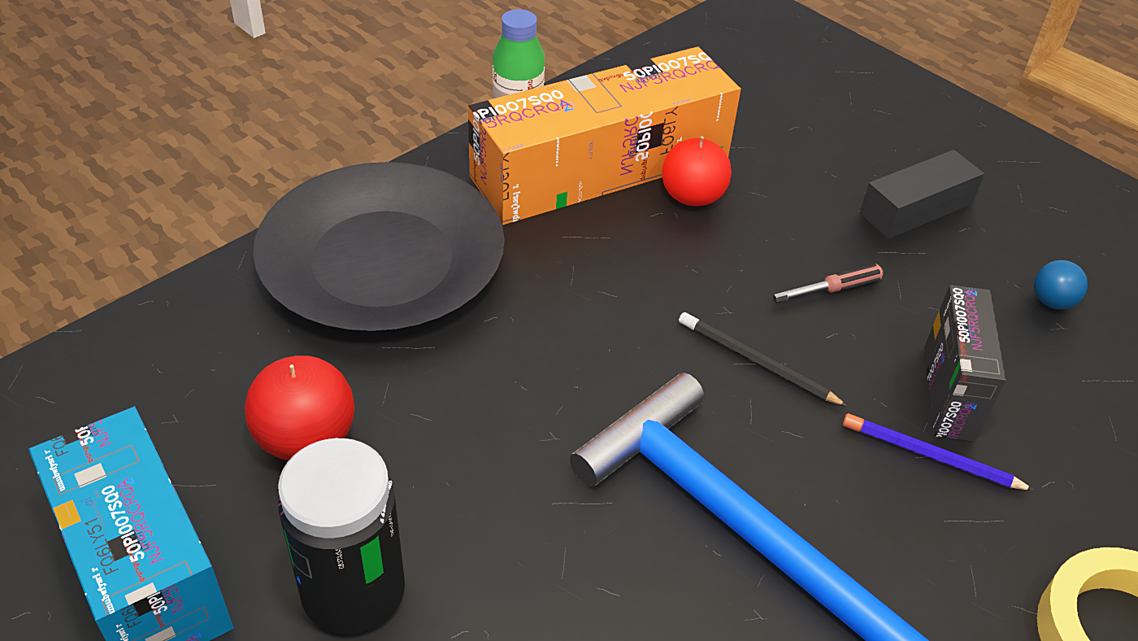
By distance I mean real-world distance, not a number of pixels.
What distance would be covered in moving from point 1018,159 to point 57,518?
868 millimetres

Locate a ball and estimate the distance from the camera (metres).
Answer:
[1061,285], 0.890 metres

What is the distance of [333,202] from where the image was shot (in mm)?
951

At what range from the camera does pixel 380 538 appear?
0.631 meters

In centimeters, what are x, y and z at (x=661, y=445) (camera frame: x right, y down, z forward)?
(6.4, 8.6, 77.3)

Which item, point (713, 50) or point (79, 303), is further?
point (79, 303)

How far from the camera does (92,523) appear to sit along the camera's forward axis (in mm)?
652

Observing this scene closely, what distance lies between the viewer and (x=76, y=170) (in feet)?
7.345

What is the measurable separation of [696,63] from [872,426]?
37.5 cm

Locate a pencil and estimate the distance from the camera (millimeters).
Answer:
(759, 359), 854 millimeters

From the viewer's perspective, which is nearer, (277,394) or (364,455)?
(364,455)

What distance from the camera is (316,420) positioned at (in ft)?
2.422

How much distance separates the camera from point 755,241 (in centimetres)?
95.8

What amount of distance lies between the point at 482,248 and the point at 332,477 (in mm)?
331

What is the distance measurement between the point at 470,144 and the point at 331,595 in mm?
449

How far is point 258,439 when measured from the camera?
748 mm

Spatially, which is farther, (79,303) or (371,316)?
(79,303)

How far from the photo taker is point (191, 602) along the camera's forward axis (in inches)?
25.54

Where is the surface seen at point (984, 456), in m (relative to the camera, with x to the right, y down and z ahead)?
(0.300, 0.098, 0.809)
